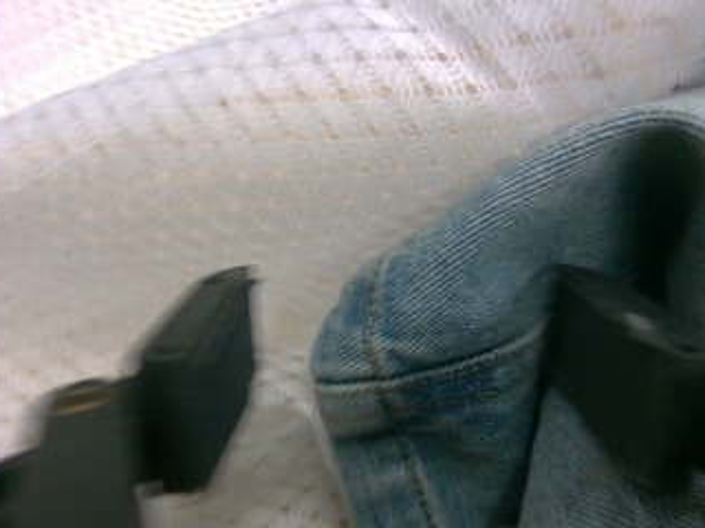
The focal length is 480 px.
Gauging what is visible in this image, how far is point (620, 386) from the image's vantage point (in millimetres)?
71

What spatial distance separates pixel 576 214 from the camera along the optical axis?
8.7 cm

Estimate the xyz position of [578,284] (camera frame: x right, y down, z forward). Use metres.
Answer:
(0.041, 0.004, 0.085)

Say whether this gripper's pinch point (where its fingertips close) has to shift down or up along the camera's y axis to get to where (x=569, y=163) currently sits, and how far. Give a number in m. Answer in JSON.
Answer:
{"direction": "up", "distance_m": 0.024}

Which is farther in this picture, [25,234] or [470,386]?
[25,234]

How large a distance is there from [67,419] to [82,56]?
0.526ft

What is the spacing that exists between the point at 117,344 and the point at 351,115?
0.096m

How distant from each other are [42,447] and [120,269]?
0.291 feet

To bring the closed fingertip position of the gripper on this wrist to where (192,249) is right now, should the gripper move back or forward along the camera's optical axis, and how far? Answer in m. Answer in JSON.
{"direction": "forward", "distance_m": 0.027}

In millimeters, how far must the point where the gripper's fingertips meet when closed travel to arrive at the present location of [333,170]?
51

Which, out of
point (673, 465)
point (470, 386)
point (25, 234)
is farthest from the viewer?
point (25, 234)

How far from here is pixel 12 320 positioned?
0.124 meters

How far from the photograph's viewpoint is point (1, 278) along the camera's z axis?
128mm

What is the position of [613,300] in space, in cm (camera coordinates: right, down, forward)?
(4.5, 0.6, 8.0)

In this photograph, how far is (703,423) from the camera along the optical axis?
0.207 feet

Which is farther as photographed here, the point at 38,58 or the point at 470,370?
the point at 38,58

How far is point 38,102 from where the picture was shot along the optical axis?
0.518 ft

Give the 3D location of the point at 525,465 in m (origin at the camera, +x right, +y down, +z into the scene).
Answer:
(0.033, 0.038, 0.090)

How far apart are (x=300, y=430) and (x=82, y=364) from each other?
0.060m

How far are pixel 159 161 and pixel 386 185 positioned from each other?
0.238 ft

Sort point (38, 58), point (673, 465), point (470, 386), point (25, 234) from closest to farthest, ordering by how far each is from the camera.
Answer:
1. point (673, 465)
2. point (470, 386)
3. point (25, 234)
4. point (38, 58)

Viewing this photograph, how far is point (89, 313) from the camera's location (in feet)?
0.426

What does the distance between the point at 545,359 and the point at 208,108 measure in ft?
0.427

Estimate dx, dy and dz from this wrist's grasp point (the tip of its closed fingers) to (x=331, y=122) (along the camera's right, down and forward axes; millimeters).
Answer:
(-20, -52, 40)

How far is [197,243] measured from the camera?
0.139 meters

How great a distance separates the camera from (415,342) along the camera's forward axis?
84 mm

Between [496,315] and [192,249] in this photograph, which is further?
[192,249]
